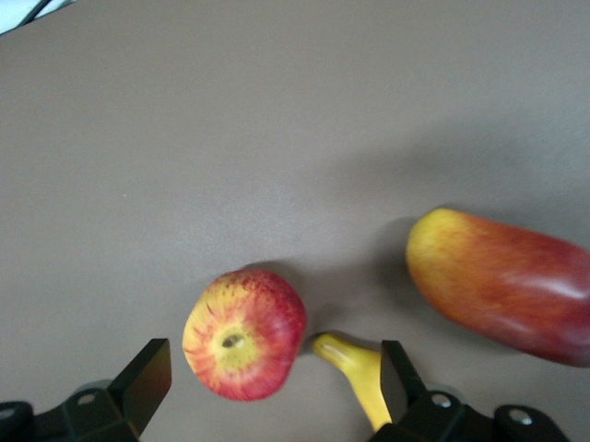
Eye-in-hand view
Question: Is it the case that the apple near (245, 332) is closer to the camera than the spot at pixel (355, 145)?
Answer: Yes.

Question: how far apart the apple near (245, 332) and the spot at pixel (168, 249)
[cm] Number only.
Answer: 10.5

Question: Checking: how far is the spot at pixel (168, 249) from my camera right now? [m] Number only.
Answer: 0.262

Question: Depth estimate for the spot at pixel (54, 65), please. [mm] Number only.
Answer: 268

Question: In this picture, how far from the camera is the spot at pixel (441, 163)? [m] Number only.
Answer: 0.230

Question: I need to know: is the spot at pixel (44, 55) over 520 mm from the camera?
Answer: No.

